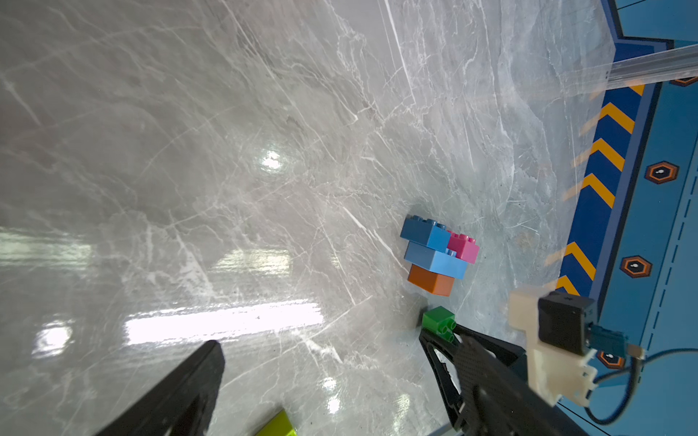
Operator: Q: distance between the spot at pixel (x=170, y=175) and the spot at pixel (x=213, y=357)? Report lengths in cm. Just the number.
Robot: 9.3
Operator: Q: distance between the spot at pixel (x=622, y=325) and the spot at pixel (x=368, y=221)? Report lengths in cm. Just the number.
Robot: 71.9
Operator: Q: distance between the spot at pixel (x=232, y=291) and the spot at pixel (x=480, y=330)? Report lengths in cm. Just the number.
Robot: 39.2
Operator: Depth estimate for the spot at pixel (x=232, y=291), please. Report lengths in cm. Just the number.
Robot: 16.0
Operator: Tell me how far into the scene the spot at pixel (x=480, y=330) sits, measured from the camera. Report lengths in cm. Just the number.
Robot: 38.8
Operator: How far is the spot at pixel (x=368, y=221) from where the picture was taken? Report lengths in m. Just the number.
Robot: 0.216
